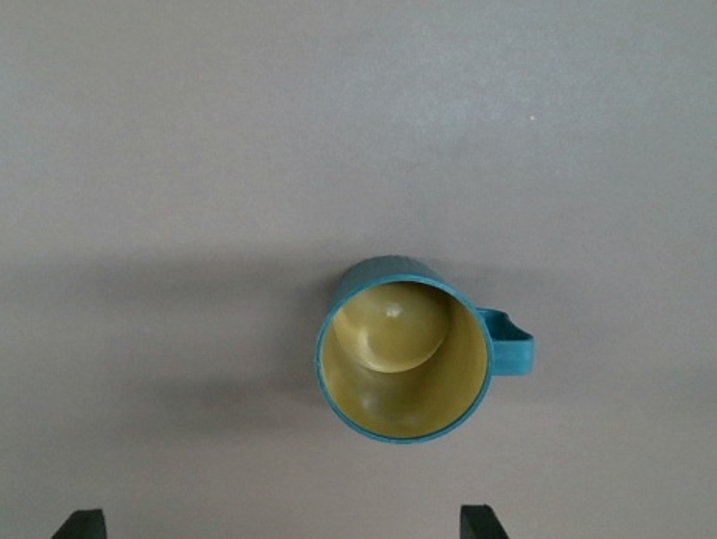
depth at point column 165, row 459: 38.5 centimetres
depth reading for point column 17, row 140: 35.5 centimetres
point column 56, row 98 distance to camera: 35.1 centimetres
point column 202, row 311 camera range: 37.0 centimetres
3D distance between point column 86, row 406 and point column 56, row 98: 19.4 centimetres
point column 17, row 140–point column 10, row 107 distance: 1.9 centimetres
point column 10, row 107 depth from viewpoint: 35.2 centimetres
